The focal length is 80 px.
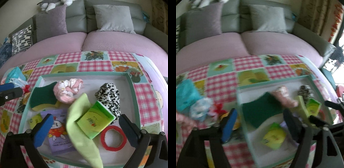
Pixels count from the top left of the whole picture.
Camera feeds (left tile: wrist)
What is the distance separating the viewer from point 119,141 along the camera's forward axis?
12.2cm

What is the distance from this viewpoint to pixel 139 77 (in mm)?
221

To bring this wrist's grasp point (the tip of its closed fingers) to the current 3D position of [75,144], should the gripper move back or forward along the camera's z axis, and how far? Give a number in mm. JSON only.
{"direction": "back", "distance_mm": 27}

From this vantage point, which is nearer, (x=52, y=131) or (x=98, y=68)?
(x=52, y=131)

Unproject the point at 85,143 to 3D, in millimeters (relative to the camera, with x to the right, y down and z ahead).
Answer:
(2, 102, 107)

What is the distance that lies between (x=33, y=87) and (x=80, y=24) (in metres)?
0.853

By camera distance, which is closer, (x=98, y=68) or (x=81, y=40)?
(x=98, y=68)

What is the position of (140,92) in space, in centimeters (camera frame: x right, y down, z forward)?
(16.3, 2.2, 18.4)

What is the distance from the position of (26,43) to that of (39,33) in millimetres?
265

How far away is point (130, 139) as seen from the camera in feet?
0.195

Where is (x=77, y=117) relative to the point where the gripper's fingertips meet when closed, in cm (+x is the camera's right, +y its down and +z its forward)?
(-1.6, 1.5, 1.3)

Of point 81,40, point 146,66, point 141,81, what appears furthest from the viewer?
point 81,40

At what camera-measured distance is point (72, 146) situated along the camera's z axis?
121mm

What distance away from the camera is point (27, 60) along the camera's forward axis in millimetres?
480

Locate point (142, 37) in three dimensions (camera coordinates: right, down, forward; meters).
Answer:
(0.548, -0.463, 0.511)

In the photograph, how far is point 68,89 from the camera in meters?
0.193

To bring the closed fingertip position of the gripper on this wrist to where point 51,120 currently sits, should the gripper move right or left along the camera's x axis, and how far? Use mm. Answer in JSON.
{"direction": "left", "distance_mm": 48}

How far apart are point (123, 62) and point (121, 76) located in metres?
0.104

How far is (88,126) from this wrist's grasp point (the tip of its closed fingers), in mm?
31

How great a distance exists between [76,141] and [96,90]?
142 millimetres

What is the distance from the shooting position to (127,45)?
391mm

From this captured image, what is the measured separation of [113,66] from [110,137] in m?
0.231

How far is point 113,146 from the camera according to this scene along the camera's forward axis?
117mm

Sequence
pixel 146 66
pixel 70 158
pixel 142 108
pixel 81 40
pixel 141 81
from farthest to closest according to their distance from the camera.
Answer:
pixel 81 40 > pixel 146 66 > pixel 141 81 > pixel 142 108 > pixel 70 158

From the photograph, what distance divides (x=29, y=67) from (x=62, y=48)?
0.782 ft

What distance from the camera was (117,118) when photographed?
0.463 feet

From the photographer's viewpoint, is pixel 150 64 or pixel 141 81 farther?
pixel 150 64
